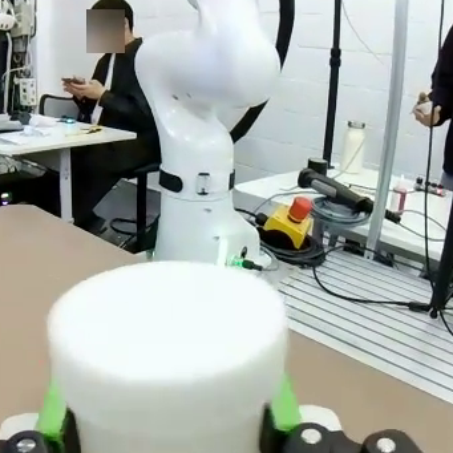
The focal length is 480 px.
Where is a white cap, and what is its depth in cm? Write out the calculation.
Pixel: (166, 347)
Edges: (51, 348), (286, 348)
Size in the image = 286 − 51 = 235 px
True size ≈ 5.9 cm
Distance from the camera = focal length × true size / size in the image = 480 × 5.9 / 235 = 12.1 cm
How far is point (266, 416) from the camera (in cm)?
11.7
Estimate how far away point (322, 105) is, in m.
2.44
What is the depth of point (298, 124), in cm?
257.9
